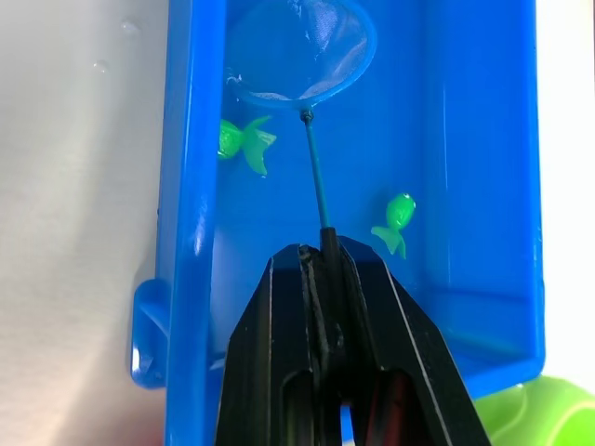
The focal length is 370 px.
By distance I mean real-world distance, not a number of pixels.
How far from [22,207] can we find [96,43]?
7.9cm

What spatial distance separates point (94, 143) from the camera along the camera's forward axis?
16.1cm

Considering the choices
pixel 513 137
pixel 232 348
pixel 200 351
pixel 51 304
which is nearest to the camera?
pixel 232 348

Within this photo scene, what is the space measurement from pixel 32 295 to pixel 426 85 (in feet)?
0.82

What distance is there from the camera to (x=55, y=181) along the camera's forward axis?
0.504ft

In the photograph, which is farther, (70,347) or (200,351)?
(70,347)

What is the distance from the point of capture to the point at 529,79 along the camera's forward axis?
0.20m

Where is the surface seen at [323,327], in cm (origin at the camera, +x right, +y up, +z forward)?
(0.5, -1.9, 6.4)

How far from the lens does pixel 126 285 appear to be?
16.5 centimetres

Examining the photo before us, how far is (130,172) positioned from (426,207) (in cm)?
17.9

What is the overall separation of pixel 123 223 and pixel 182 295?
3.46 inches

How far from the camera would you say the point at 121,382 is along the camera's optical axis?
0.16 meters

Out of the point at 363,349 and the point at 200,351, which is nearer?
the point at 363,349

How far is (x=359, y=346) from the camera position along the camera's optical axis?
0.205ft

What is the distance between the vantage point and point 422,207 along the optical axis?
240mm

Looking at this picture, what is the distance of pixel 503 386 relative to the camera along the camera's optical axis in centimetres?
17.6

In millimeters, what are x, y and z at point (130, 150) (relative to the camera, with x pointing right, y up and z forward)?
(-76, 32, 168)
